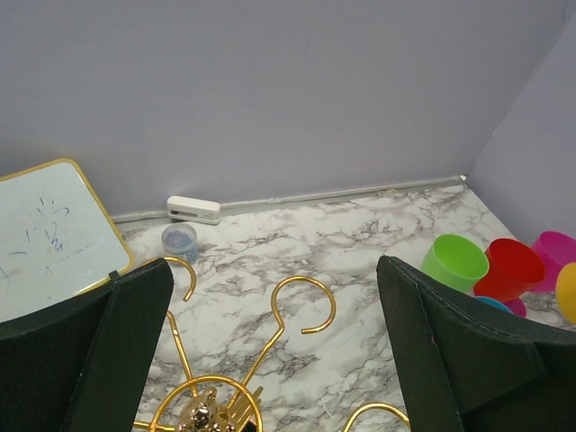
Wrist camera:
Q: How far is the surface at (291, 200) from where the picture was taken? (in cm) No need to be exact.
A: 79 cm
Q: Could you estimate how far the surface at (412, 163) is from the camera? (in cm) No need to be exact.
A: 86 cm
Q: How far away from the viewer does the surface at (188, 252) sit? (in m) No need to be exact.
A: 0.61 m
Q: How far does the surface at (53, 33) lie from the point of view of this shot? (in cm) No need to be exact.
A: 45 cm
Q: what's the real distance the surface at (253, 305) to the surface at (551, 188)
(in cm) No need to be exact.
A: 68 cm
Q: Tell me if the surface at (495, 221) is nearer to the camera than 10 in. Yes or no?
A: No
